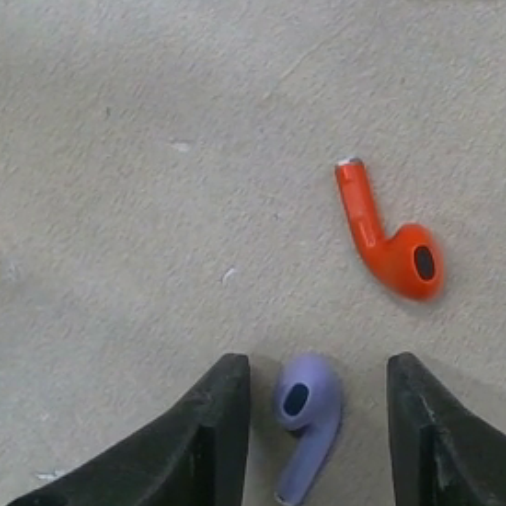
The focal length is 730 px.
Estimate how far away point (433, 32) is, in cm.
14.8
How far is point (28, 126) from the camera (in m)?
0.151
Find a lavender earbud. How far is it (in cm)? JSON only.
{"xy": [308, 392], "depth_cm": 14.6}
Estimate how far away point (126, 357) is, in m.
0.154
